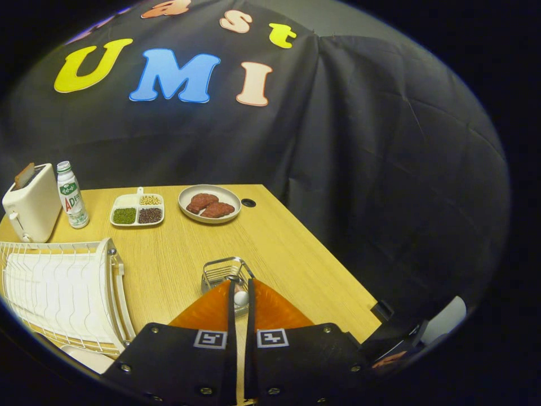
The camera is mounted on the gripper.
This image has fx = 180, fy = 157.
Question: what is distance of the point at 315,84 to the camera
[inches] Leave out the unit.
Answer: 32.6

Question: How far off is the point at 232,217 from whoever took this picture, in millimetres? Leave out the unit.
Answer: 498

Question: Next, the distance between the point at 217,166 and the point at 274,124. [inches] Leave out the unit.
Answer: 15.3

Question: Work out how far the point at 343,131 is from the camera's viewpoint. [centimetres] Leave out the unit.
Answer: 83.6

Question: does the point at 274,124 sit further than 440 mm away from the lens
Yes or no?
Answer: Yes

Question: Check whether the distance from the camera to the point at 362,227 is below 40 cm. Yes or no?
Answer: No

